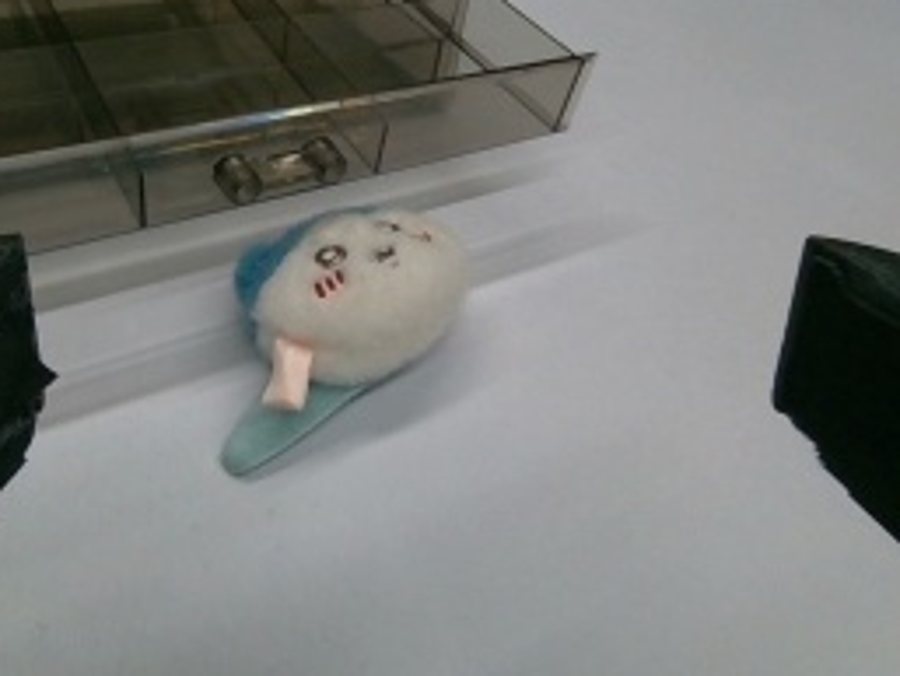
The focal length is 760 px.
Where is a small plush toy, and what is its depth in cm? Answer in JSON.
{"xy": [348, 285], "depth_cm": 19.1}
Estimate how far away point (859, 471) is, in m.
0.08
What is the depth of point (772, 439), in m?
0.21
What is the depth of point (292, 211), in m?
0.26
